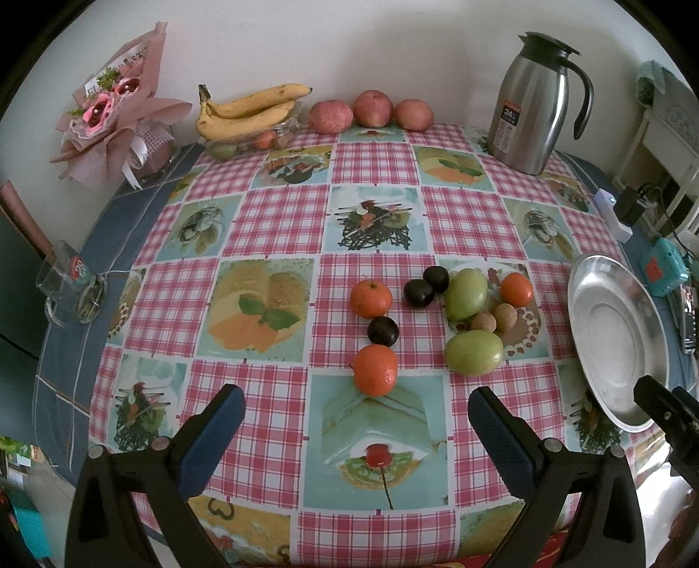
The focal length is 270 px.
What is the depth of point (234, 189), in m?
0.35
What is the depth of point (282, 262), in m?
0.28
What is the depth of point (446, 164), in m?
0.36
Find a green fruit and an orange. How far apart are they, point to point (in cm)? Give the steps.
Green fruit: at (472, 354), depth ≈ 19.4 cm
Orange: at (375, 365), depth ≈ 19.1 cm
Offset in the image plane ≈ 7.8 cm
Depth offset = 19.4 − 19.1 = 0.3 cm
Distance = √(offset in the image plane² + depth offset²) = √(7.8² + 0.3²) = 7.8 cm
